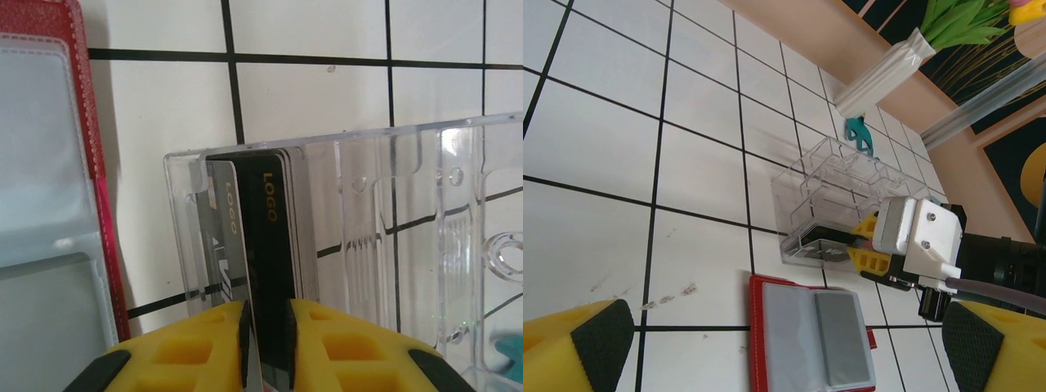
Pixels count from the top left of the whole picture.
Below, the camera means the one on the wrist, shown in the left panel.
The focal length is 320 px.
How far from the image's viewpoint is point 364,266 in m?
0.192

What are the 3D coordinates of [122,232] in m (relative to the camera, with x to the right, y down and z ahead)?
(-0.054, 0.013, 0.125)

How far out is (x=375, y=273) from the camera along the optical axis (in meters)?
0.197

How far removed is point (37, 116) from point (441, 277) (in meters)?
0.253

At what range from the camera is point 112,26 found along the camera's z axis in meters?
0.116

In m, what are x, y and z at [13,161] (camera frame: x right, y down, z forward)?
(-0.076, -0.012, 0.098)

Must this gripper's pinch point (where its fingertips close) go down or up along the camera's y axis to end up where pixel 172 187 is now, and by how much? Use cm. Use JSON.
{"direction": "up", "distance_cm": 3.9}

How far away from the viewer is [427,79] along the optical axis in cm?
20.3

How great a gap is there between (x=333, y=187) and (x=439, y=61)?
0.118 metres

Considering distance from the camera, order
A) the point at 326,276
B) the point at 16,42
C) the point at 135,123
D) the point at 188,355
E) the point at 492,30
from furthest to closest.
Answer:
the point at 492,30, the point at 326,276, the point at 135,123, the point at 16,42, the point at 188,355

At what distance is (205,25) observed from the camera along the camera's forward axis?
0.132 metres

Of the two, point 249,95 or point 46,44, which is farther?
point 249,95

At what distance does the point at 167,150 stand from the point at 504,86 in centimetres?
26.2

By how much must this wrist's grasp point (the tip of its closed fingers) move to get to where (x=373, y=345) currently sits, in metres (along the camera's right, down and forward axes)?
(0.021, -0.004, -0.026)

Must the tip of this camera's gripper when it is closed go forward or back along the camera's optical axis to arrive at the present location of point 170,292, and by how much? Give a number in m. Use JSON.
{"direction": "forward", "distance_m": 0.043}

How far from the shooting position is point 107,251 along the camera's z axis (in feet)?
0.398

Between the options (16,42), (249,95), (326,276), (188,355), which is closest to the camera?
(188,355)

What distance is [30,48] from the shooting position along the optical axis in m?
0.096

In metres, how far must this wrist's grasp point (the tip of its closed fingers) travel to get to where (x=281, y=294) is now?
0.008

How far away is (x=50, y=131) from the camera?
0.102m

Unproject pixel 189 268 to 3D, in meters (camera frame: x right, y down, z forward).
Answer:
(-0.031, 0.030, 0.138)

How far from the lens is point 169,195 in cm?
13.2

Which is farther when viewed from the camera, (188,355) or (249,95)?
(249,95)

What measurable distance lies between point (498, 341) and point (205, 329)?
31.8 centimetres

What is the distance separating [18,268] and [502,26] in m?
0.325

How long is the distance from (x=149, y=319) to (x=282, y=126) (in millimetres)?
105

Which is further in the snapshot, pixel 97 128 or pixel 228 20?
pixel 228 20
